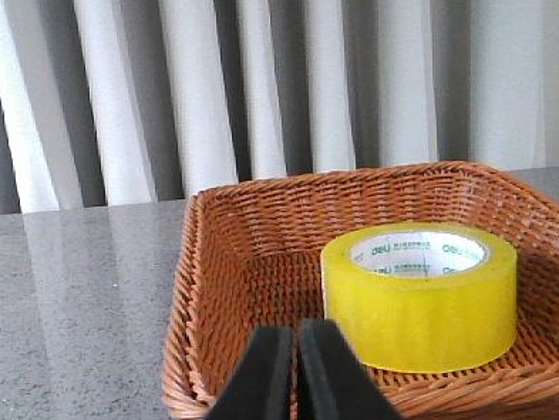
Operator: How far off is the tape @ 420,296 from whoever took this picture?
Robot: About 35.2 centimetres.
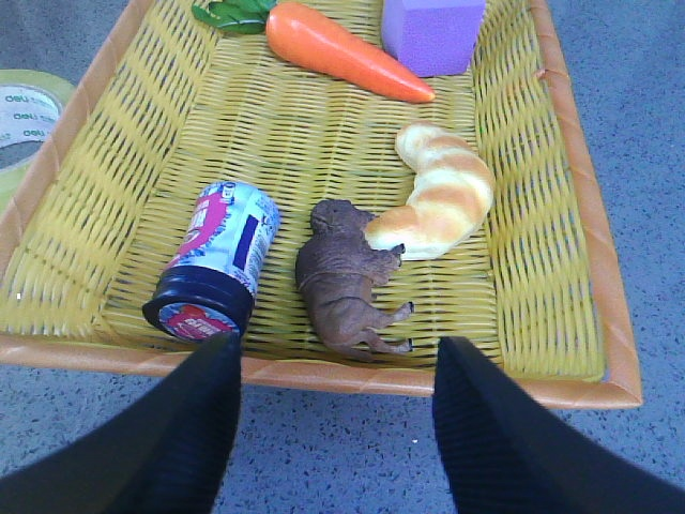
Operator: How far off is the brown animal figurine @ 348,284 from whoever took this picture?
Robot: About 27.9 centimetres.
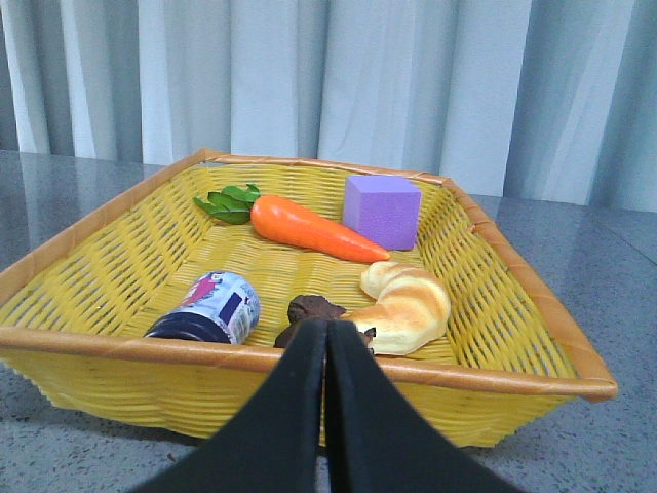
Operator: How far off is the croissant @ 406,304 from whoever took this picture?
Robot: About 32.2 centimetres.
